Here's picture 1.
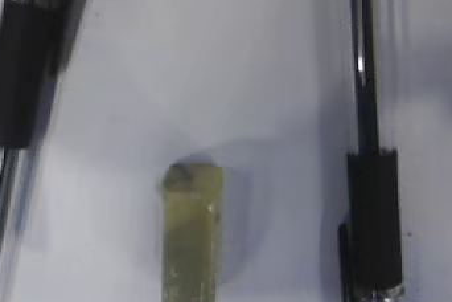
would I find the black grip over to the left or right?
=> Right.
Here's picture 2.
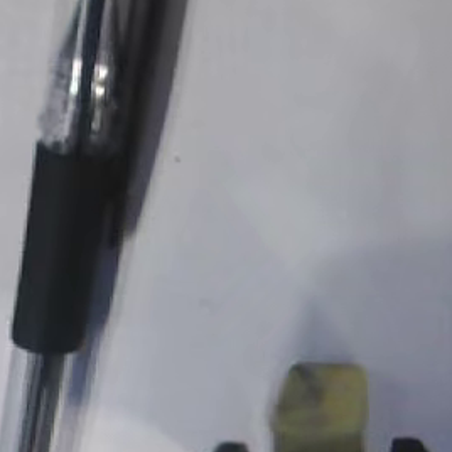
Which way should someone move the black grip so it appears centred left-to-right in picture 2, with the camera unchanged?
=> Right.
